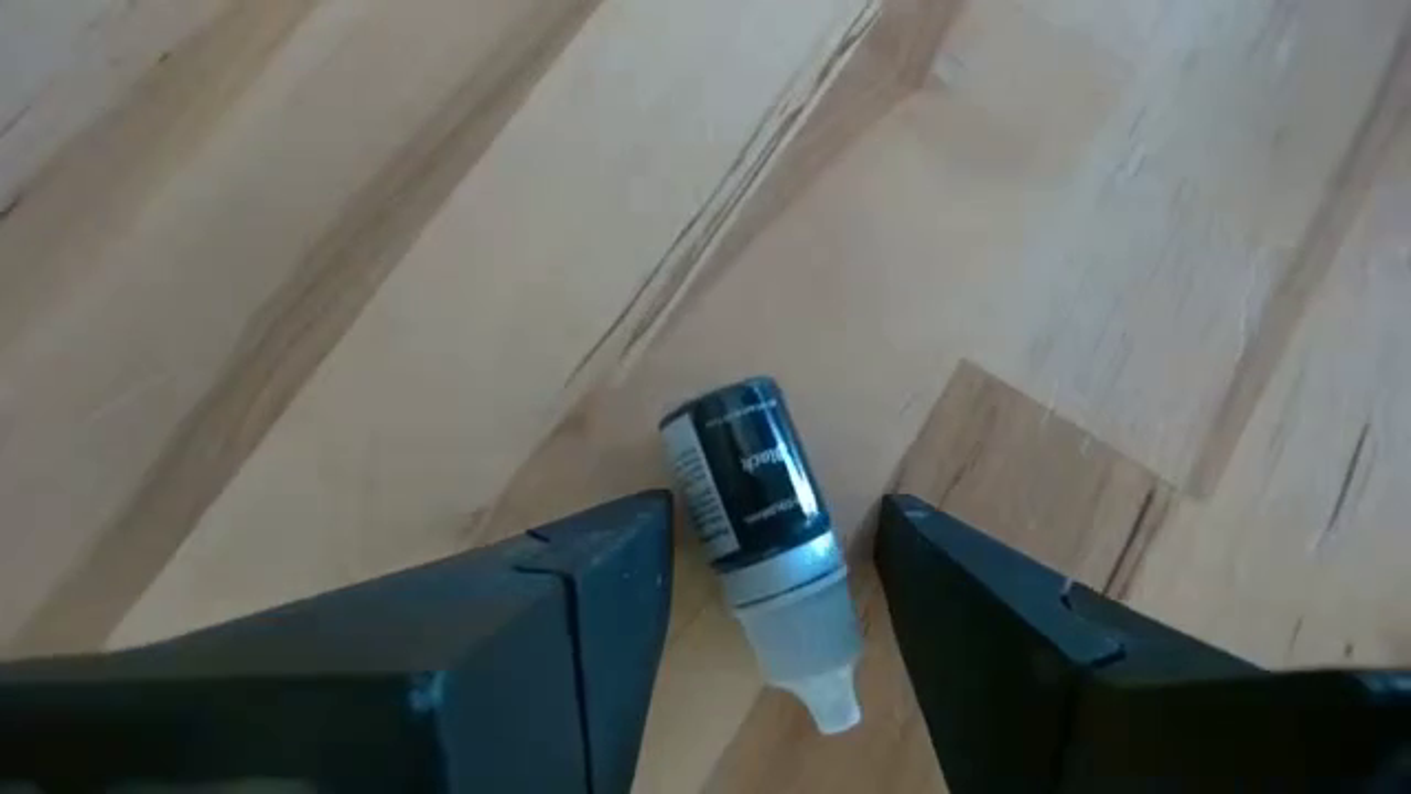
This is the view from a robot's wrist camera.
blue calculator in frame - false
